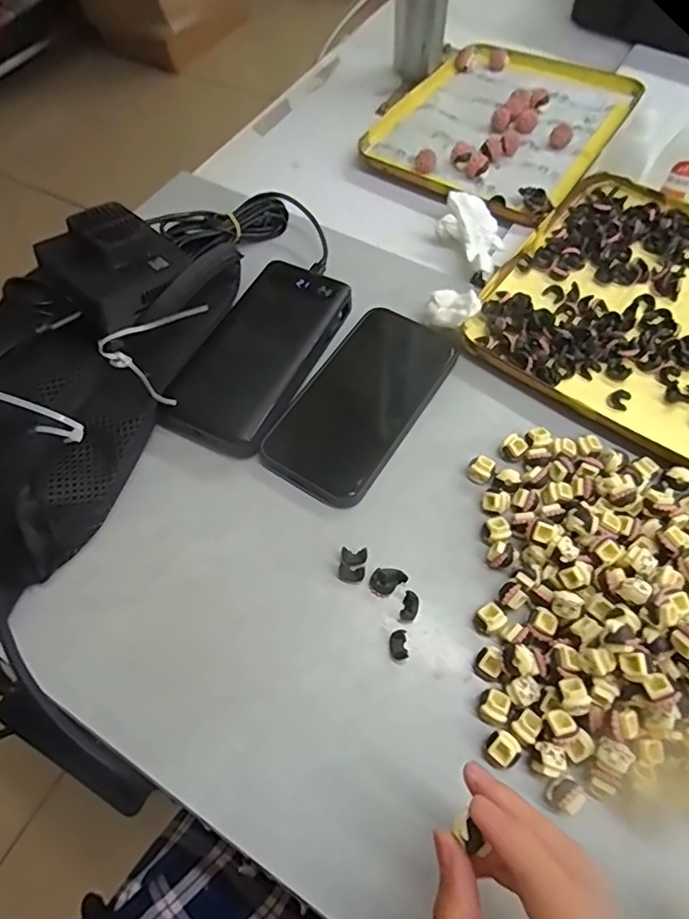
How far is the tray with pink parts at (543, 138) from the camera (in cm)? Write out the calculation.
Opposite edges: (359, 153), (643, 86)
Real size ≈ 29.2 cm
Apparent size = √((643 - 359)² + (153 - 86)²) = 292 px
Focal length ≈ 540 px
Depth = focal length × real size / apparent size = 540 × 29.2 / 292 = 54.0 cm
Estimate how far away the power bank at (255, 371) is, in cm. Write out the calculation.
Opposite edges: (311, 271), (196, 441)
Real size ≈ 15.0 cm
Apparent size = √((311 - 196)² + (441 - 271)²) = 205 px
Depth = focal length × real size / apparent size = 540 × 15.0 / 205 = 39.5 cm
